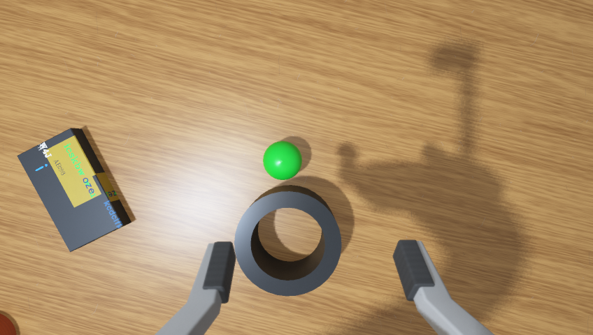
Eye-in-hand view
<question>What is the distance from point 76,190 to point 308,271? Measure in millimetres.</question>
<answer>276</answer>
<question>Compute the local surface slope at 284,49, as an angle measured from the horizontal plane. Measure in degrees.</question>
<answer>0</answer>
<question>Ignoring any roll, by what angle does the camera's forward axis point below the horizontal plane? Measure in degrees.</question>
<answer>86</answer>
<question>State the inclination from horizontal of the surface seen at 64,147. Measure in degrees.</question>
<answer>0</answer>
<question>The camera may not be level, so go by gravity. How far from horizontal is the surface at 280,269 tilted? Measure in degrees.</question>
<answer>90</answer>
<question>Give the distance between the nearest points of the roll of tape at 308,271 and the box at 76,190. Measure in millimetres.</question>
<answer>135</answer>
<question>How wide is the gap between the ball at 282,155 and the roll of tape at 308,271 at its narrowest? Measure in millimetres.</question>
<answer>9</answer>
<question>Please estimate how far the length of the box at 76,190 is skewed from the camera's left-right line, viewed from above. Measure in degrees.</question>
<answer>64</answer>
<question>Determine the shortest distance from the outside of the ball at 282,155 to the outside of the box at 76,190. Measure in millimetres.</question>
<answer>177</answer>
